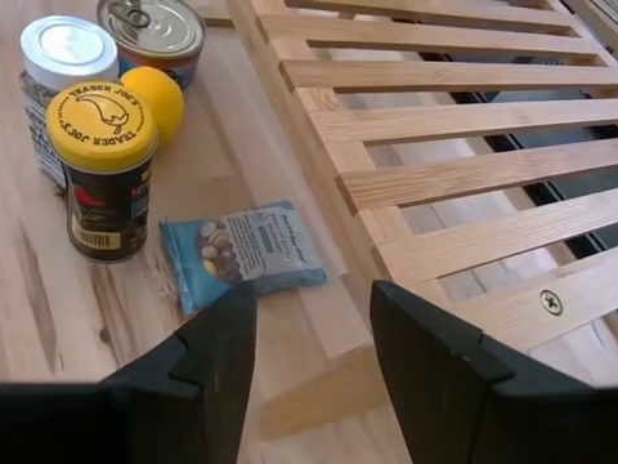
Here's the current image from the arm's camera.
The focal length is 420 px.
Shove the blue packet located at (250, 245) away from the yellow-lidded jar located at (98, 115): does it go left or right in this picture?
right

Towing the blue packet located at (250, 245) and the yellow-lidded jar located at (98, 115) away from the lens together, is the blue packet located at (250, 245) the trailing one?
no

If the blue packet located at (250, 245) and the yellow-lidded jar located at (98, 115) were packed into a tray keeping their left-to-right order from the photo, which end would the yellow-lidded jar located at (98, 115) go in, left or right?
left

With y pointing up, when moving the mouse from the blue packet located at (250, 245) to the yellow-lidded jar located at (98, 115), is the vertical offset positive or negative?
positive

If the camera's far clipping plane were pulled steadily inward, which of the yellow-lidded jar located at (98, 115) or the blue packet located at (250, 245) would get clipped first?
the blue packet

